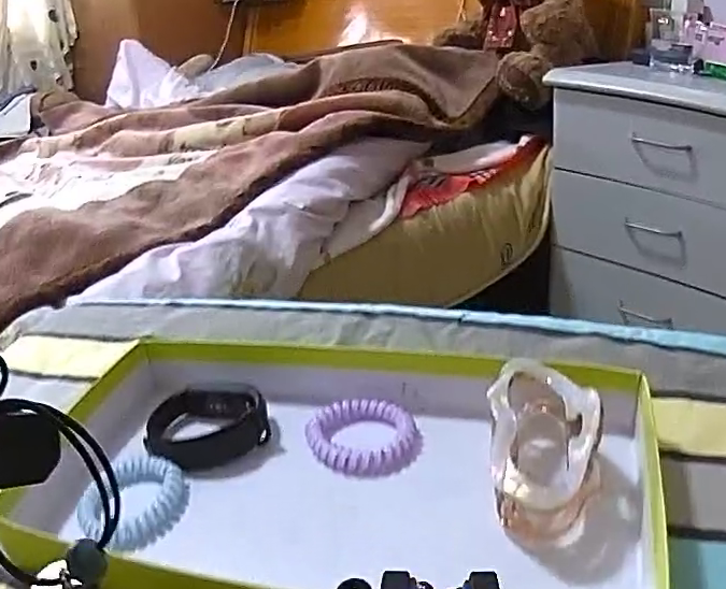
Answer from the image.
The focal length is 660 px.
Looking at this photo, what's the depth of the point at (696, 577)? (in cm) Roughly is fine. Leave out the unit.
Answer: 21
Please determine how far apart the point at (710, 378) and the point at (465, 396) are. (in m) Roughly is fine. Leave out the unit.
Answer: 0.14
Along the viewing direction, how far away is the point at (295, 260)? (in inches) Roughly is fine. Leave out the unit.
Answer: 31
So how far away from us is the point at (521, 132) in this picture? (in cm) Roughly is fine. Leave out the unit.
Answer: 114
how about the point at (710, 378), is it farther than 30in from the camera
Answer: No
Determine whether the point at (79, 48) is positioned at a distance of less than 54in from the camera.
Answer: No
